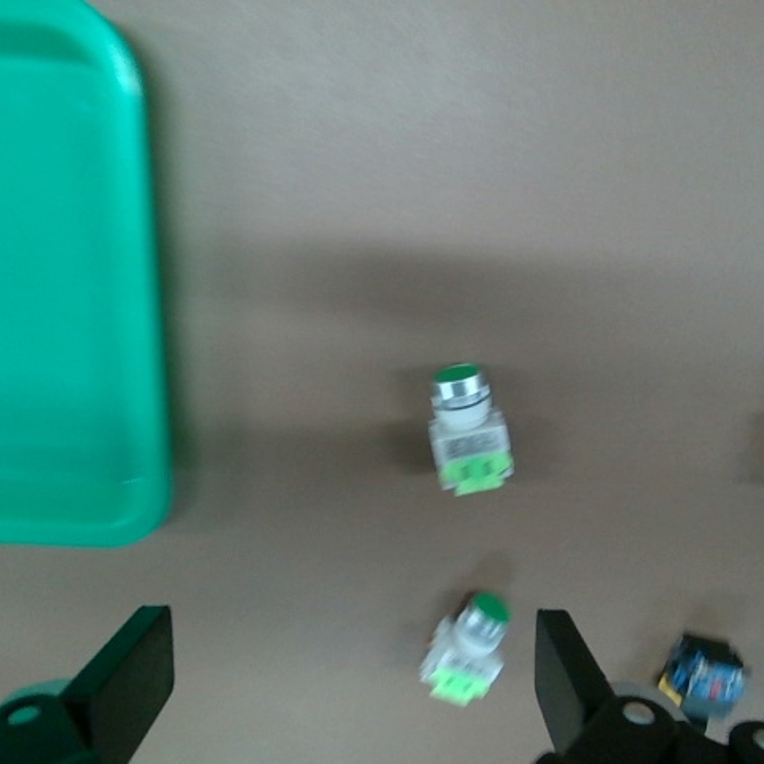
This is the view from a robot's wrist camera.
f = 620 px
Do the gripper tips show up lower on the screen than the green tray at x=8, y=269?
yes
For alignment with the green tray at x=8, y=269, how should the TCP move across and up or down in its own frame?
188 mm left, then 110 mm up
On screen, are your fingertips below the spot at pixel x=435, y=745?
no
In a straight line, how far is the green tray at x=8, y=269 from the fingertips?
270 mm
